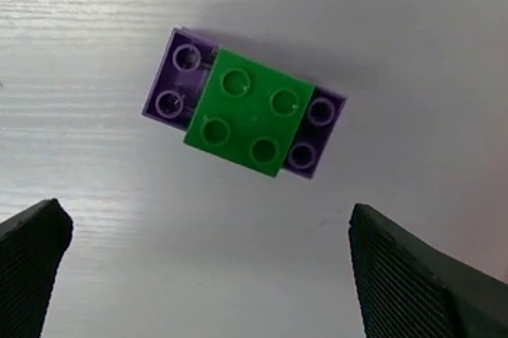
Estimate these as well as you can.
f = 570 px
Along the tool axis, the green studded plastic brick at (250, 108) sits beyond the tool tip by 3.9 centimetres.
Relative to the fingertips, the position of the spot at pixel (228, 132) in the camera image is higher.
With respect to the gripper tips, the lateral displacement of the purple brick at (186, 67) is 0.8 centimetres to the left.
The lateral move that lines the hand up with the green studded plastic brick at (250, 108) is 1.2 centimetres to the right.
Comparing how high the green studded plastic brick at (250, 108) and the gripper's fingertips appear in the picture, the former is higher.
